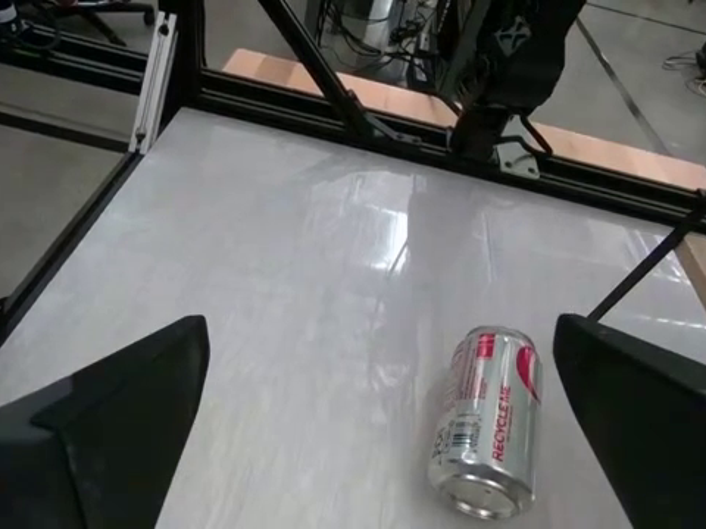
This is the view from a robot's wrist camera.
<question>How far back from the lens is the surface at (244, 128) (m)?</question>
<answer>0.570m.</answer>
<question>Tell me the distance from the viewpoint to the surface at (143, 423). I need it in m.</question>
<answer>0.076m.</answer>
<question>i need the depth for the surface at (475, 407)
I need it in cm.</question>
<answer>30.6cm.</answer>
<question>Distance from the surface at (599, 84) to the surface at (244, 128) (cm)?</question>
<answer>310.6cm.</answer>
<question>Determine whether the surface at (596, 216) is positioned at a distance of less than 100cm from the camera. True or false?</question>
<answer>True.</answer>
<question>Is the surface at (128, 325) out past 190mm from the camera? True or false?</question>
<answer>True.</answer>
